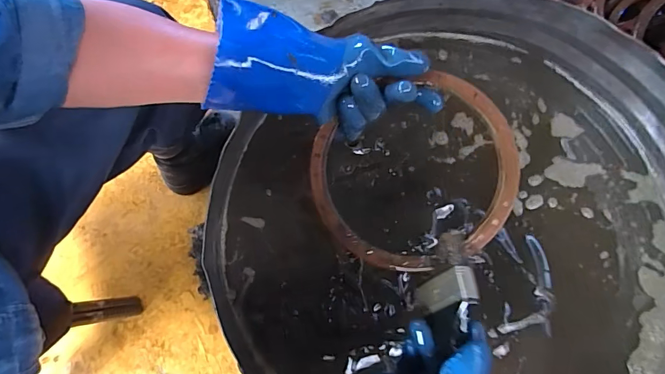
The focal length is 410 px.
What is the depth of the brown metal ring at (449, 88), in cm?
40.0
